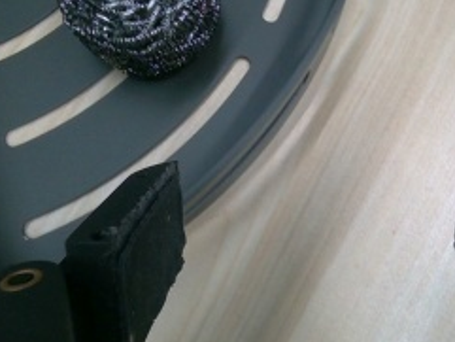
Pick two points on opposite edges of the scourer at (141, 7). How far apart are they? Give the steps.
Real span ≈ 5.8 cm
Endpoints: (61, 7), (219, 7)
Span in pixels = 219 - 61 = 158 px
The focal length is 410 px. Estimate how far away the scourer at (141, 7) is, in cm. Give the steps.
Depth = focal length · real span / span in pixels = 410 · 5.8 / 158 = 15.1 cm
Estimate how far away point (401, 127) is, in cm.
18.3
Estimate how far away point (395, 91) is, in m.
0.186
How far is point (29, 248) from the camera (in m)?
0.168
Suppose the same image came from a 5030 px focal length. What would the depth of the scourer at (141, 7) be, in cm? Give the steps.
Depth = focal length · real span / span in pixels = 5030 · 5.8 / 158 = 184.6 cm
